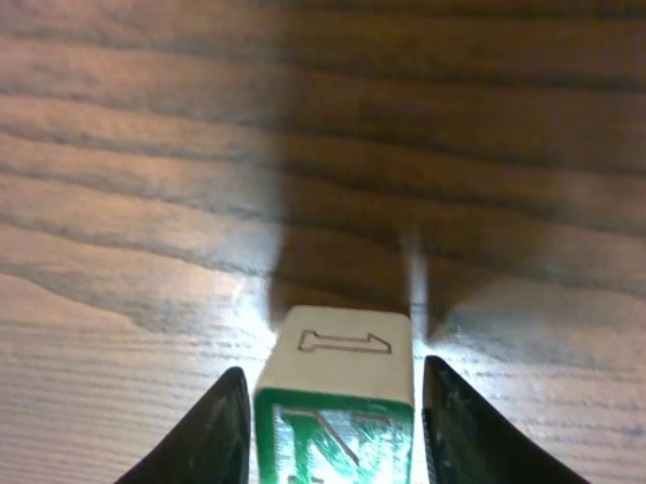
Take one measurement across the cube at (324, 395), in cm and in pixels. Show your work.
True span ≈ 2.9 cm
Opposite edges: (256, 395), (412, 395)
Apparent span = 412 − 256 = 156 px
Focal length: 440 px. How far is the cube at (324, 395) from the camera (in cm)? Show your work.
Depth = focal length × true span / apparent span = 440 × 2.9 / 156 = 8.2 cm
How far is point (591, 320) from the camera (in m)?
0.097
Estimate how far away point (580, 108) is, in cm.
8.3
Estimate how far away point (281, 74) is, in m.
0.090
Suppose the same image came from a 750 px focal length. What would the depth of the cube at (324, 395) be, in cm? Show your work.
Depth = focal length × true span / apparent span = 750 × 2.9 / 156 = 13.9 cm
